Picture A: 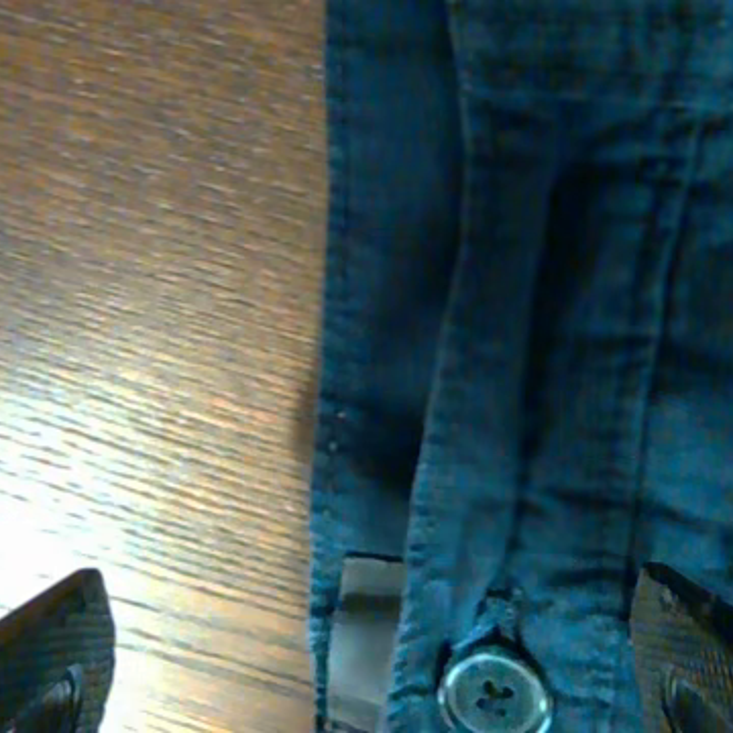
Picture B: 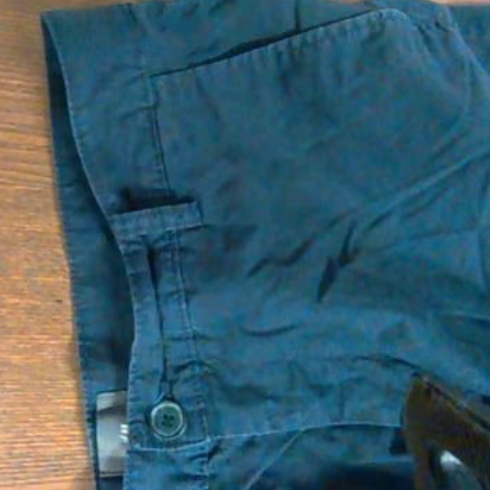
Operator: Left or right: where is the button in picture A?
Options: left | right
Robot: right
